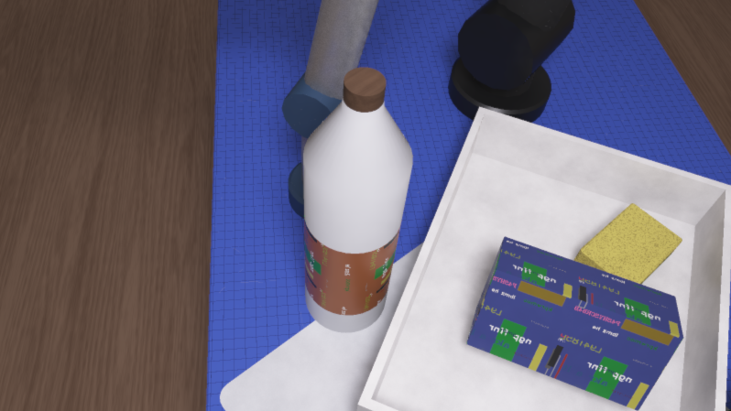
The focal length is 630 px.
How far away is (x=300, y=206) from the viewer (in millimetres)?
731

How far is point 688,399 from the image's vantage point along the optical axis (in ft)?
2.057

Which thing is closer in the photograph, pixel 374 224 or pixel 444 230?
pixel 374 224

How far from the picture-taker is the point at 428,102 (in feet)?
2.900

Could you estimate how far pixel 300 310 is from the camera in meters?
0.678

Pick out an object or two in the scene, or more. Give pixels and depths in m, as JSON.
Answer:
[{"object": "sponge", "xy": [630, 245], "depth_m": 0.714}, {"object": "bottle", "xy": [354, 205], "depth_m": 0.487}, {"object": "box", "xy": [576, 323], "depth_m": 0.587}]

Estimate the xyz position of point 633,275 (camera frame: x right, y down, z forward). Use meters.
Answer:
(0.290, 0.075, 0.691)

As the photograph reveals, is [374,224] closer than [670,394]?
Yes

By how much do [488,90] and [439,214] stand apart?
258 millimetres

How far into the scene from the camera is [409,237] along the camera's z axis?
744mm

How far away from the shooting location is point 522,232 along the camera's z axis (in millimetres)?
756

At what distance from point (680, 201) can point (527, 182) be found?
0.582 feet

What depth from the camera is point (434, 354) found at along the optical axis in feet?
2.148

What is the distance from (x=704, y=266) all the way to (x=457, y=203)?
27.9cm

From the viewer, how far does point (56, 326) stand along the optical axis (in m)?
1.321

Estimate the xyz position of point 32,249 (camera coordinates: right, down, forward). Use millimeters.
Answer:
(-758, 100, 1427)

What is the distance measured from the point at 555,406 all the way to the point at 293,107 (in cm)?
39.2

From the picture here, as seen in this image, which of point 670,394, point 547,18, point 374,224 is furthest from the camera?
point 547,18
